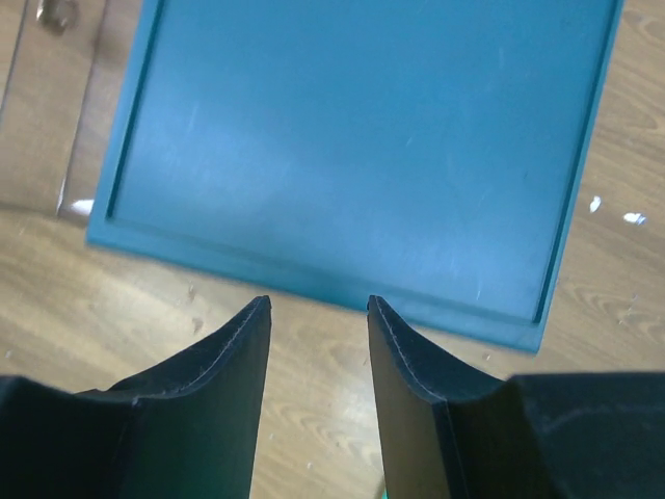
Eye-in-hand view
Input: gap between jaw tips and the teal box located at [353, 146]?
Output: It measures 0.091m.
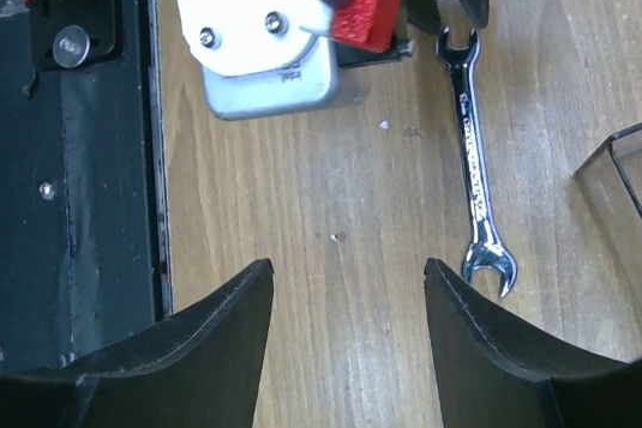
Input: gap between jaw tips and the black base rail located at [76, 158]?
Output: It measures 0.265m.
